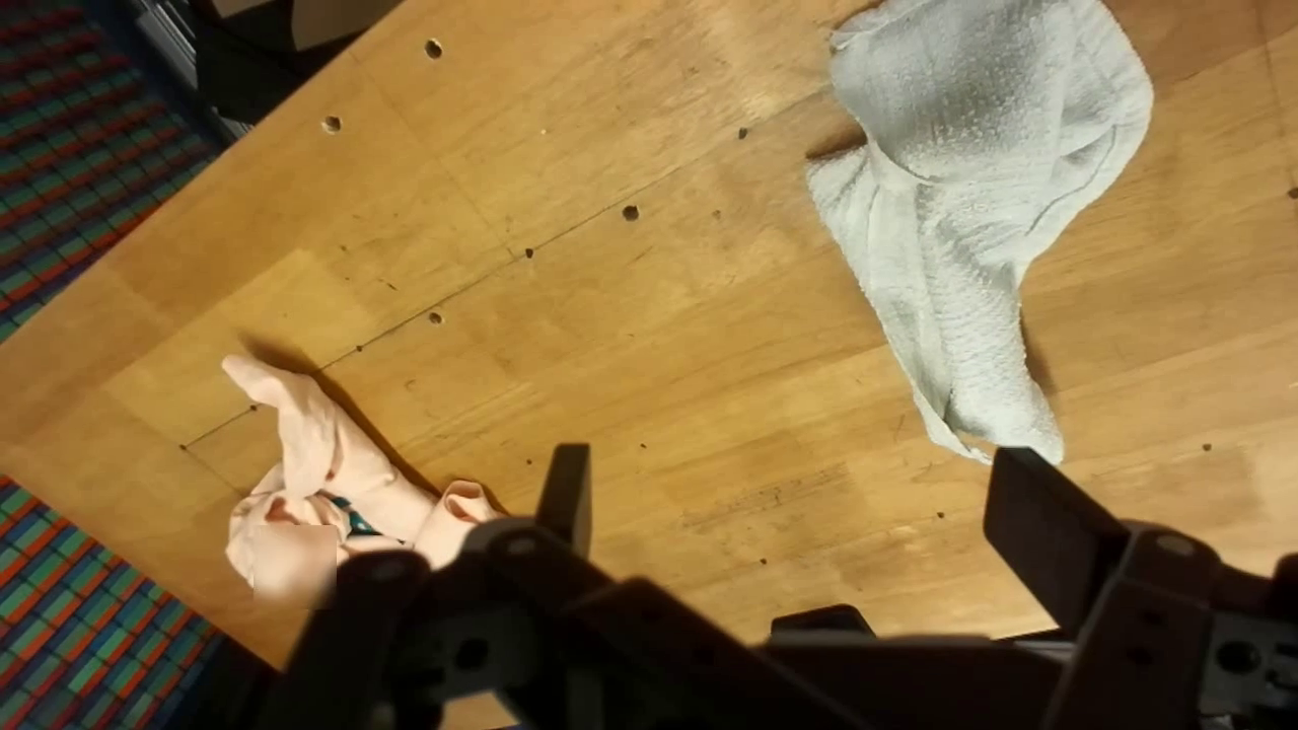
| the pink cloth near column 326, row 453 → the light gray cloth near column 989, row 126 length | 47 cm. |
